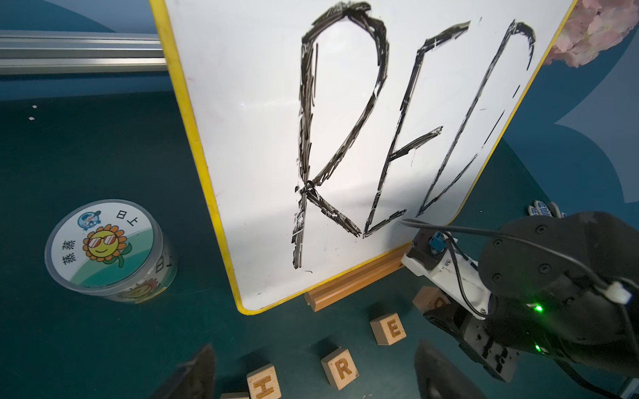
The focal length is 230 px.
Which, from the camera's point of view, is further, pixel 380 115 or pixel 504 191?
pixel 504 191

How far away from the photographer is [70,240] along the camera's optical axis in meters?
0.19

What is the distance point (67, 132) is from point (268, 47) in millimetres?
377

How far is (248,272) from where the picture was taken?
197mm

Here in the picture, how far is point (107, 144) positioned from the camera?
0.32 m

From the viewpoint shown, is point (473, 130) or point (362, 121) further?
point (473, 130)

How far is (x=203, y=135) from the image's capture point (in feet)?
0.41

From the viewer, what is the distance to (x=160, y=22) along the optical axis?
96 millimetres

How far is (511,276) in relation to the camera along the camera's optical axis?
0.592 feet

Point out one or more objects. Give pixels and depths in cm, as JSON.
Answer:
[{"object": "round labelled jar", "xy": [108, 249], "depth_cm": 19.6}]

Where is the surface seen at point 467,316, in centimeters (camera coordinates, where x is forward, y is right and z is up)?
(24.5, 15.9, -11.8)

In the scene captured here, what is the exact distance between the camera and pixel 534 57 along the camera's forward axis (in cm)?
24.5

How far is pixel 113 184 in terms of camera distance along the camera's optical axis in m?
0.30

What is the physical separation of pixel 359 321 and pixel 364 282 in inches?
2.62

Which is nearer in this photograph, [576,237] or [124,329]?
[576,237]

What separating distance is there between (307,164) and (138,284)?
0.19 m

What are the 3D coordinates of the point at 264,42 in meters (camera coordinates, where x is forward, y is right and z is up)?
(0.119, -0.028, 0.072)

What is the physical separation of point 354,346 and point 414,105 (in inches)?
10.85
